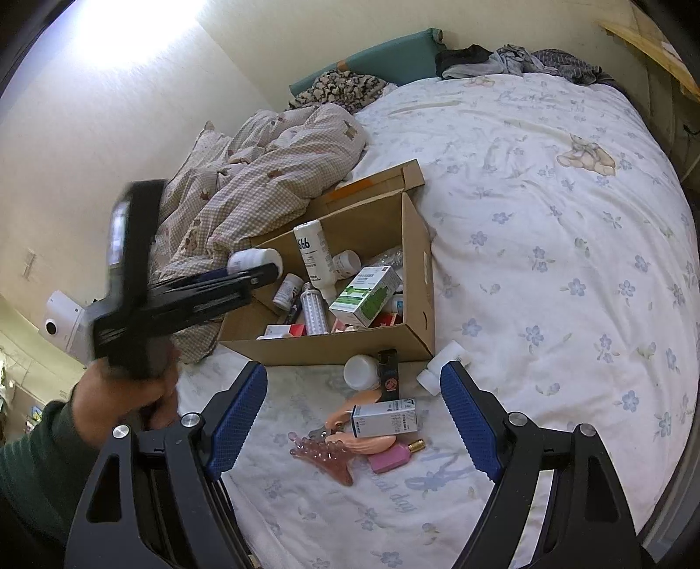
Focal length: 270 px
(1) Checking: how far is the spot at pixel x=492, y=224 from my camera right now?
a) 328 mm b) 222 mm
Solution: a) 328 mm
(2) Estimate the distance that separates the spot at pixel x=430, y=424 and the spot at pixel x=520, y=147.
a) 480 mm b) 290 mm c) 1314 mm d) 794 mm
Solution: a) 480 mm
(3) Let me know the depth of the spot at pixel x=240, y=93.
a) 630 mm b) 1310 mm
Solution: b) 1310 mm
